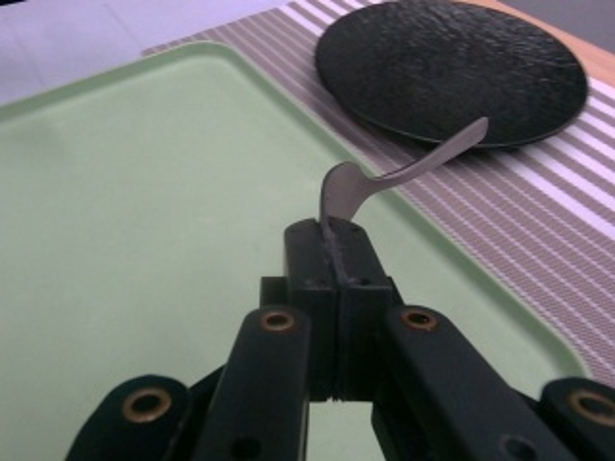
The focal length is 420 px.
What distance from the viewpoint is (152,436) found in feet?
0.17

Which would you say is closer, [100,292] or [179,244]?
[100,292]

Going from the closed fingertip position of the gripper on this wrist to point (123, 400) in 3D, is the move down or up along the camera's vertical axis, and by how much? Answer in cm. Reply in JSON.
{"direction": "down", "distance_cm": 1.7}

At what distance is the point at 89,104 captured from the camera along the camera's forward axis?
319 millimetres

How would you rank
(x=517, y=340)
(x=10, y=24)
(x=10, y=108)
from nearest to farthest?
(x=517, y=340) < (x=10, y=108) < (x=10, y=24)

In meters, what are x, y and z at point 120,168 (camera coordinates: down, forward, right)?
(-0.043, 0.279, -0.128)

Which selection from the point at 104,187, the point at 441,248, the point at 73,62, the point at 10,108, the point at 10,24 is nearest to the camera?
the point at 441,248

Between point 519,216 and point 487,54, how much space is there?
0.17 metres

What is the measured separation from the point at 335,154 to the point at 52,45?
295 millimetres

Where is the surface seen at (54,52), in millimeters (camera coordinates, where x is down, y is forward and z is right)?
(-162, 365, -230)

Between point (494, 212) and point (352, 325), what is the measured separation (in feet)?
0.72

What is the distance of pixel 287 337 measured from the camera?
0.07 metres

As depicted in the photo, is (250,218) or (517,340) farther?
(250,218)

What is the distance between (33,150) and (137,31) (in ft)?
0.57

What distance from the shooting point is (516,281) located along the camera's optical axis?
239 mm

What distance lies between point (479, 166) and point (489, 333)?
12.6cm

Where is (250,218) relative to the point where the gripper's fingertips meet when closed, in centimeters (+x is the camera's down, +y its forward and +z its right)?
(-1.4, 14.4, -3.8)

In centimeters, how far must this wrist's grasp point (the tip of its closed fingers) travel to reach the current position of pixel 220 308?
12.2

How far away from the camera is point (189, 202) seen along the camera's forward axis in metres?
0.26

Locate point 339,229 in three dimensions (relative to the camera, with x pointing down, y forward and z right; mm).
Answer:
(0, 118, 9)

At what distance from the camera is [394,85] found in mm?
335

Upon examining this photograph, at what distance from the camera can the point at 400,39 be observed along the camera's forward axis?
1.214ft

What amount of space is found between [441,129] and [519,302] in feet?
0.43

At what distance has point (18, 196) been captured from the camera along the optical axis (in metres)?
0.26

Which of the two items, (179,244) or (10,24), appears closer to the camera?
(179,244)

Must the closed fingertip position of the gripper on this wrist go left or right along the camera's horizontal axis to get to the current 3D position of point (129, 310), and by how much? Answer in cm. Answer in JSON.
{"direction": "left", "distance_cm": 9.7}

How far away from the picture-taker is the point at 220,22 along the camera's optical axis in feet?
1.33
